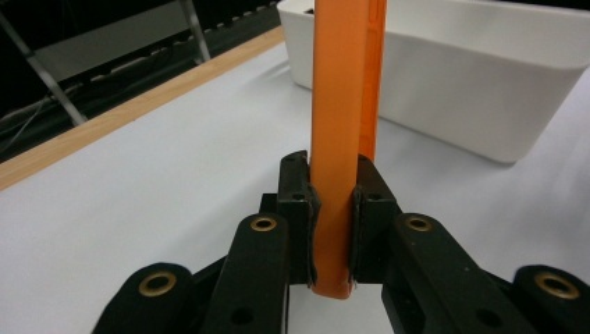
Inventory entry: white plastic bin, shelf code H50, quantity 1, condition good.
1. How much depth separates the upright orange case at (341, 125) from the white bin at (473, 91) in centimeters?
15.1
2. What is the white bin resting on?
The white bin is on the white tabletop.
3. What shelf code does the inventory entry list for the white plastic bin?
The shelf code listed is H50.
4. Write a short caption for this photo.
A black gripper grasping an orange object near a white bin.
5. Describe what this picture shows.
A black robotic gripper holds an upright orange object over a white tabletop with a wooden edge, with a white bin behind it.
